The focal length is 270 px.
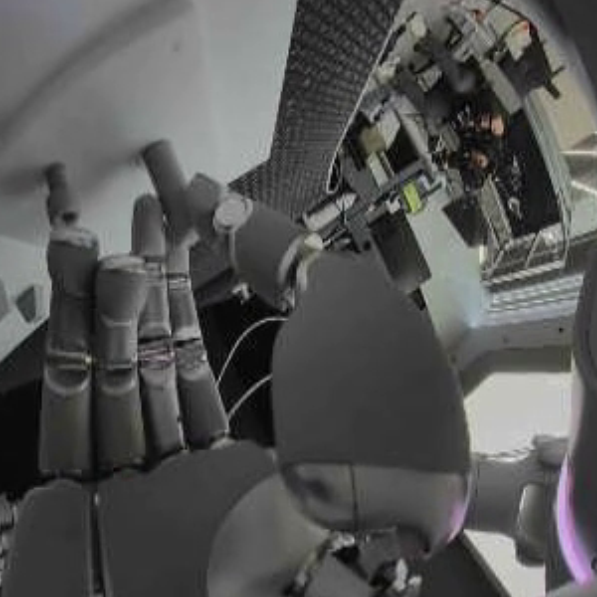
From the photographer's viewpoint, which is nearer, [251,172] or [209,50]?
[209,50]

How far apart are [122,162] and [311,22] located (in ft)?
0.382

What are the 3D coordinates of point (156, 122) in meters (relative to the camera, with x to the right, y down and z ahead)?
(-0.060, -0.064, 0.097)

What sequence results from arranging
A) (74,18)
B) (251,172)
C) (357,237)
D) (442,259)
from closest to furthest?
1. (74,18)
2. (251,172)
3. (357,237)
4. (442,259)

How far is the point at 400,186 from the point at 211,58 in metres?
1.421

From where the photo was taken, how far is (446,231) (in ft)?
12.106

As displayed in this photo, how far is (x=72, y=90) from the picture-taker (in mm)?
54

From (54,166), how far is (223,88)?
85mm

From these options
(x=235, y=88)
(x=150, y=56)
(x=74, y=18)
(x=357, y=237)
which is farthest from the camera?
(x=357, y=237)

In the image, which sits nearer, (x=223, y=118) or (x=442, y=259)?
(x=223, y=118)

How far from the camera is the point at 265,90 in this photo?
14.0 cm

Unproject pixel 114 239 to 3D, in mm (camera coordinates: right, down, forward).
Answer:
(-132, -35, 162)

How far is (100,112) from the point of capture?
0.228ft

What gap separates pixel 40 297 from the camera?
0.393 ft

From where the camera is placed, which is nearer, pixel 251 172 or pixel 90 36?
pixel 90 36

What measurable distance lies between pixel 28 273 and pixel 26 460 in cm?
40.4

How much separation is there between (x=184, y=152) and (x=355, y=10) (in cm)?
12.5

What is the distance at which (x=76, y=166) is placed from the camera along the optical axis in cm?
8.0

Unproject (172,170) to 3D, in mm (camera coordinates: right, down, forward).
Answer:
(-57, -49, 109)

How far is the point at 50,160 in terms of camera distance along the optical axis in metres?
0.066

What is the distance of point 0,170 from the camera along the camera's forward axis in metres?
0.049

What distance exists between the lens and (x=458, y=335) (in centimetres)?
401.8

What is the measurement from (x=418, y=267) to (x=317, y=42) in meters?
1.414
